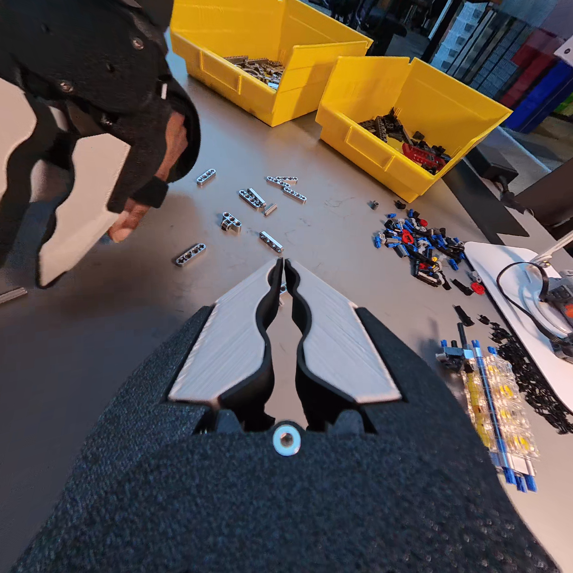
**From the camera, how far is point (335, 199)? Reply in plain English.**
The image puts point (335, 199) at a depth of 12.8 in.

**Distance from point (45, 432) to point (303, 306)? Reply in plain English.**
From point (303, 306) to point (45, 432) it is 6.3 in.

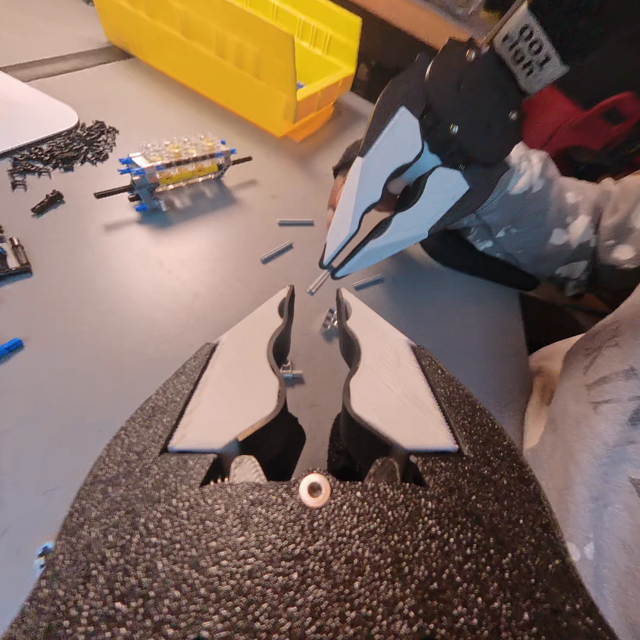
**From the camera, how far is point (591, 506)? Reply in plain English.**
The image puts point (591, 506) at a depth of 6.3 in.

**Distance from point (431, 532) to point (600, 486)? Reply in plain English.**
From point (600, 486) to point (431, 532) it is 7.9 in.

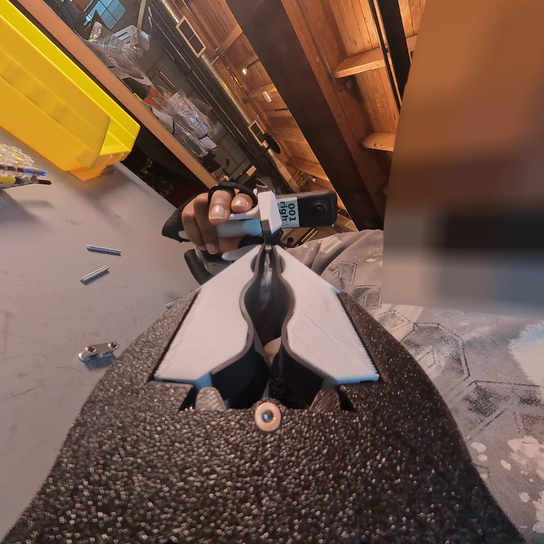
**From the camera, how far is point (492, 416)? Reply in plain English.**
The image puts point (492, 416) at a depth of 7.8 in.

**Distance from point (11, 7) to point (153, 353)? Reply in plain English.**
From point (153, 353) to point (11, 7) it is 24.8 in.

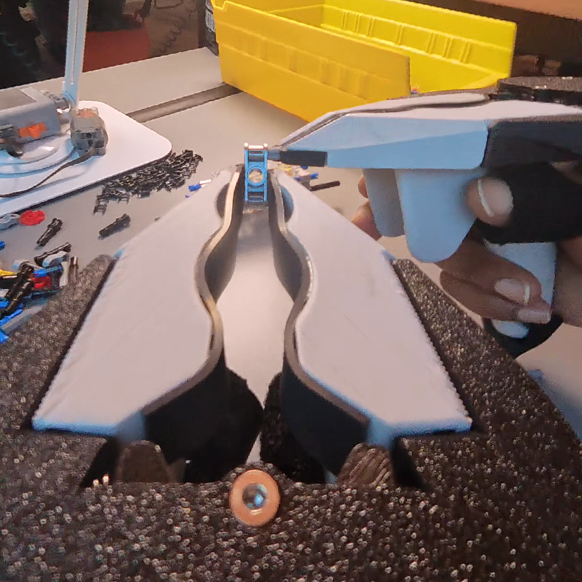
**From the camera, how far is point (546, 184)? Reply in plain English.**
The image puts point (546, 184) at a depth of 5.9 in.

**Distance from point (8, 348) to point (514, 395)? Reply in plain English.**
From point (514, 395) to point (8, 348) it is 3.3 in.

